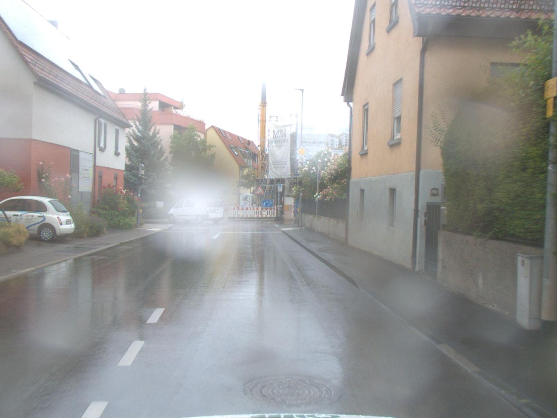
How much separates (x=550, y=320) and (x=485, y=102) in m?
3.53

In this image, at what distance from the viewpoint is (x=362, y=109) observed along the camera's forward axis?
1810 cm

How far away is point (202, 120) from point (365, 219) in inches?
2199

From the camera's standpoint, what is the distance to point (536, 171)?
675 centimetres

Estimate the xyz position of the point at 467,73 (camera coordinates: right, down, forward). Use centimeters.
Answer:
(390, -267, 1171)

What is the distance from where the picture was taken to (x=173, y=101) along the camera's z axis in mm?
66635

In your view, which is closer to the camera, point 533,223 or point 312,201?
point 533,223

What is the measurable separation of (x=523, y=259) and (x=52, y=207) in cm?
1737

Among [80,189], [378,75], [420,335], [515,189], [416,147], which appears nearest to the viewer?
[420,335]

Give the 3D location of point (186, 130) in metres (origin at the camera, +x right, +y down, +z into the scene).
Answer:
(-10.95, -8.95, 66.65)

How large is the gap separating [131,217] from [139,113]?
28.5m

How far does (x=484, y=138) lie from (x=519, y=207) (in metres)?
1.33

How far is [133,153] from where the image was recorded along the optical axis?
176 feet

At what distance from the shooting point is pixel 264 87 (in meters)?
58.5

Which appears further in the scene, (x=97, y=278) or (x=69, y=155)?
(x=97, y=278)

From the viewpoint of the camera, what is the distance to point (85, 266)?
907 inches

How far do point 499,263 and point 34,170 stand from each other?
64.2 feet

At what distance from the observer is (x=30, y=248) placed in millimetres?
17005

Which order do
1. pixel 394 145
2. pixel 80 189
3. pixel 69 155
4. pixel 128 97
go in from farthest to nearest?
1. pixel 128 97
2. pixel 80 189
3. pixel 69 155
4. pixel 394 145

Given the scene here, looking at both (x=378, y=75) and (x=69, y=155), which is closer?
(x=378, y=75)

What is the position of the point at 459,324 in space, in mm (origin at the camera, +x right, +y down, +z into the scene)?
(2287, 1394, 7168)

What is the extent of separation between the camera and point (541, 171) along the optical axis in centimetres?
670

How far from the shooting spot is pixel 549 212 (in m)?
6.49
